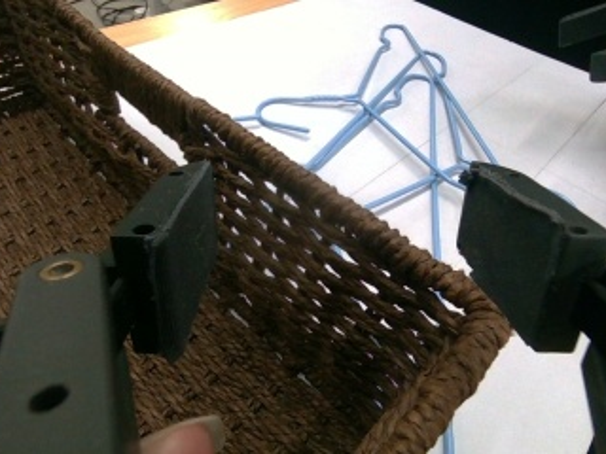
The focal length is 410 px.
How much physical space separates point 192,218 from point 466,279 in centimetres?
7.9

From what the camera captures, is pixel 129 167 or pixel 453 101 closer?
pixel 129 167

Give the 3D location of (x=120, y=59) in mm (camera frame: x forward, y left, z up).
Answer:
(206, 91, 83)

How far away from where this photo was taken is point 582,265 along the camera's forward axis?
0.075 metres

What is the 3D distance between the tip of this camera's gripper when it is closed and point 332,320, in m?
0.075

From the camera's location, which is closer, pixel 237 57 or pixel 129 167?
pixel 129 167

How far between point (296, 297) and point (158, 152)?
4.72 inches

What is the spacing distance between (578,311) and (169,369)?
187 millimetres

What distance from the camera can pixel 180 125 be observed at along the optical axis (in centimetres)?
19.0

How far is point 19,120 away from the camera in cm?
32.7

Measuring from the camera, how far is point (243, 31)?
0.481 m

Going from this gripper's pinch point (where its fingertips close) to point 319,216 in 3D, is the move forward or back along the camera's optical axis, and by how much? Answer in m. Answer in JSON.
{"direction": "forward", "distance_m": 0.040}

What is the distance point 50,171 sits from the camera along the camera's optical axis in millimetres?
293

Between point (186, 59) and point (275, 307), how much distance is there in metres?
0.328

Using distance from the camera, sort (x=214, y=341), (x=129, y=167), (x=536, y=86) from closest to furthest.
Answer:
(x=214, y=341), (x=129, y=167), (x=536, y=86)

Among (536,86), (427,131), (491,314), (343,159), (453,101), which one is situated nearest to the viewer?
(491,314)

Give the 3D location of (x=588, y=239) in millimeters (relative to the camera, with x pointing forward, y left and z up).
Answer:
(73, -52, -2)

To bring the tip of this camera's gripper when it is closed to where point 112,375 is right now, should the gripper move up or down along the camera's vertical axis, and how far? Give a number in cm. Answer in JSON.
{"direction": "down", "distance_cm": 2.4}

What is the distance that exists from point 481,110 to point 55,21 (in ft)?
1.231

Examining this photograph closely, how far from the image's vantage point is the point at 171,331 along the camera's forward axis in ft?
0.278

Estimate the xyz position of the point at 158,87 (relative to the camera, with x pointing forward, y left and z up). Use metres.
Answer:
(0.191, 0.067, 0.064)

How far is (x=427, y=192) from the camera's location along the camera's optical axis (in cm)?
32.6

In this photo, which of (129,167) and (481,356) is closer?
(481,356)

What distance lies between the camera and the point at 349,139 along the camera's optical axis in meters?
0.363

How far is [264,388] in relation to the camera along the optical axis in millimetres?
207

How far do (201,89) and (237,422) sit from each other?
0.992 ft

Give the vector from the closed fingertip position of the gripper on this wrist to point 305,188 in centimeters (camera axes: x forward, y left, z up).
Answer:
(4.0, 0.6, 0.9)
